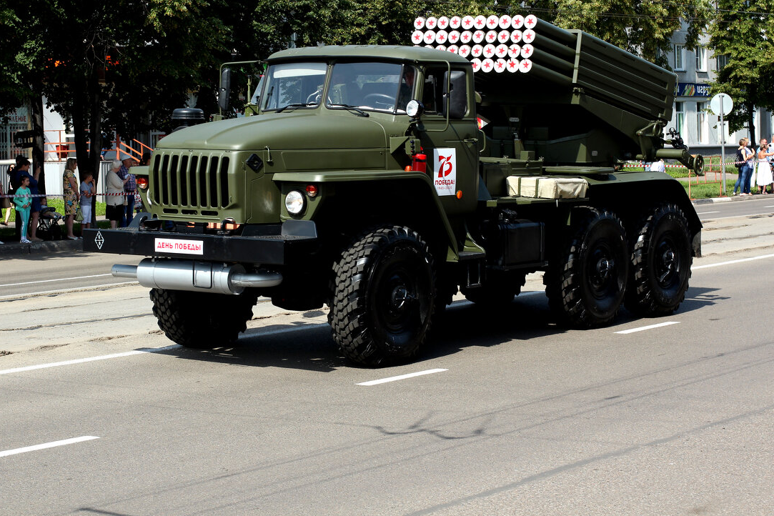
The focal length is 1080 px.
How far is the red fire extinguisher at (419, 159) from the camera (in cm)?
994.5
